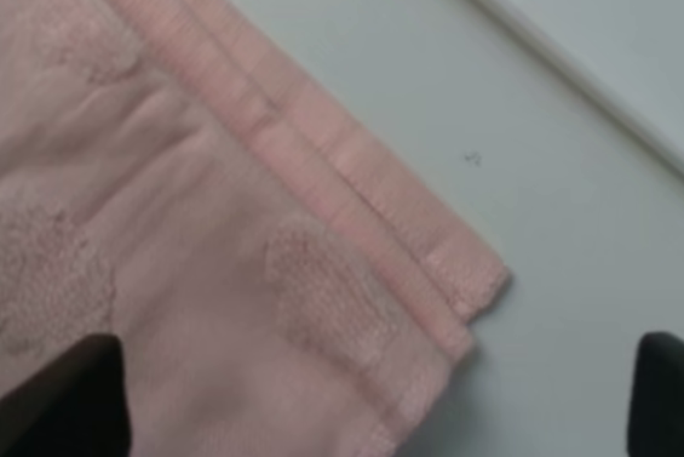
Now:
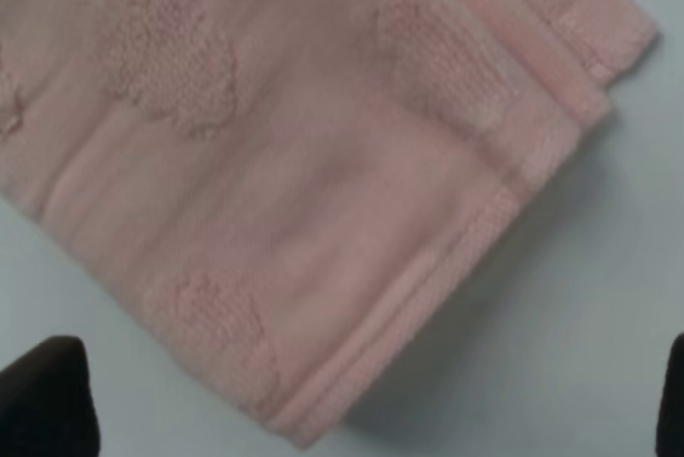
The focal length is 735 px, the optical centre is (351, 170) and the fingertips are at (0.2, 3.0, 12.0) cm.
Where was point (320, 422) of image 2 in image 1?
out of view
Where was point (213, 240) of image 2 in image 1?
out of view
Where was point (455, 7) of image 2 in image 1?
[340, 245]
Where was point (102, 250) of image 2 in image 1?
out of view
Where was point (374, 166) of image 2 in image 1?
[251, 402]
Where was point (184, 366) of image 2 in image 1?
out of view
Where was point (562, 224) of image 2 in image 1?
out of view
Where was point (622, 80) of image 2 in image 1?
[482, 317]
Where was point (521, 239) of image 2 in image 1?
out of view
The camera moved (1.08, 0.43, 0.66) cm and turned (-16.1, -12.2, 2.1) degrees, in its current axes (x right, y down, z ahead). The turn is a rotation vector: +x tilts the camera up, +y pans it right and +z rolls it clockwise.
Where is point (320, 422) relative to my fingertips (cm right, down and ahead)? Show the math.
Same point in image 1: out of view, so can't triangulate
Estimated depth: about 17.0 cm
Right of the camera = (x - centre x) * depth / focal length = (320 - 351) * 17.0 / 735 = -0.7 cm
Down from the camera = (y - centre y) * depth / focal length = (422 - 170) * 17.0 / 735 = 5.8 cm
Offset = (right, down, depth) - fingertips = (-0.7, 5.8, 17.0) - (0.2, 3.0, 12.0) = (-0.9, 2.8, 5.0) cm
Between the fingers? no
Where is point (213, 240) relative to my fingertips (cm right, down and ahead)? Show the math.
Same point in image 1: out of view, so can't triangulate
Estimated depth: about 18.0 cm
Right of the camera = (x - centre x) * depth / focal length = (213 - 351) * 18.0 / 735 = -3.4 cm
Down from the camera = (y - centre y) * depth / focal length = (240 - 170) * 18.0 / 735 = 1.7 cm
Offset = (right, down, depth) - fingertips = (-3.4, 1.7, 18.0) - (0.2, 3.0, 12.0) = (-3.6, -1.3, 6.0) cm
Between the fingers? no
